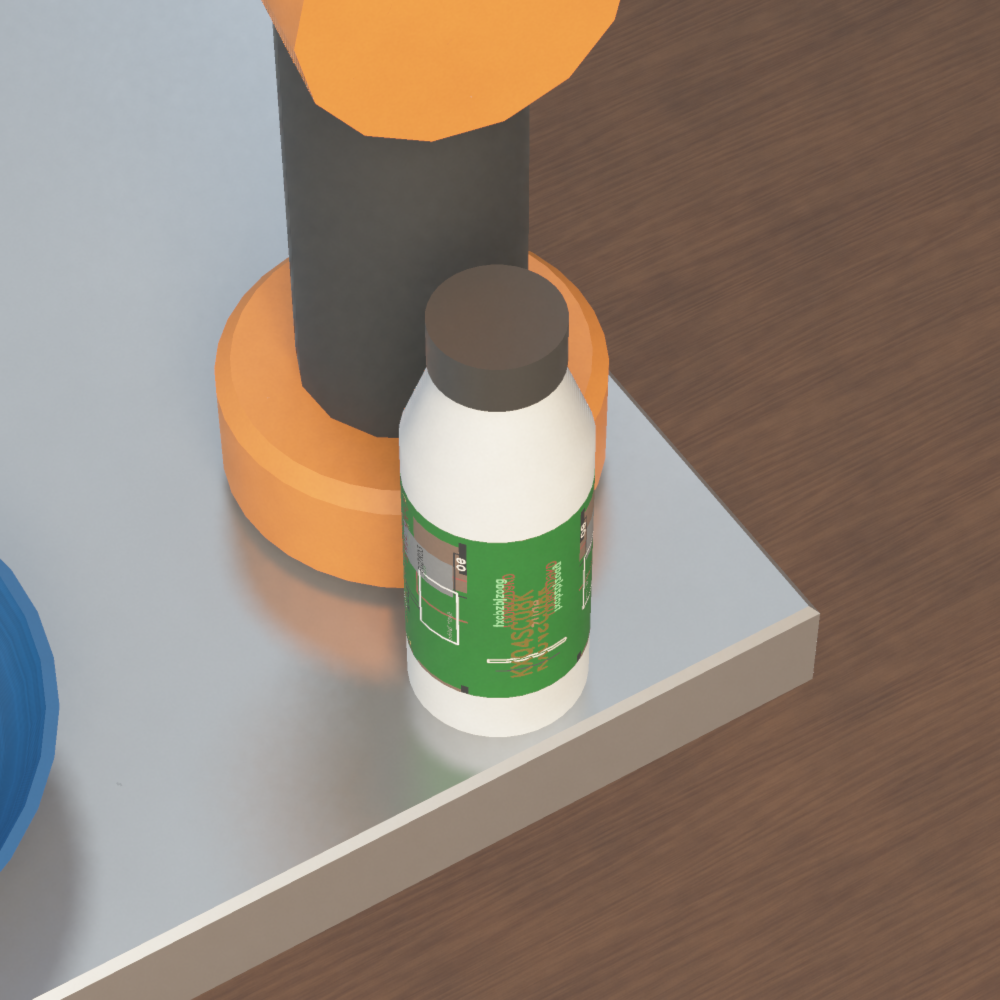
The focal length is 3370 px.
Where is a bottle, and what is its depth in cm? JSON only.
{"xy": [497, 507], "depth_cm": 71.4}
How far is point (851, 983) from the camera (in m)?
1.710
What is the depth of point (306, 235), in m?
0.753
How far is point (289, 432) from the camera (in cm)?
79.0
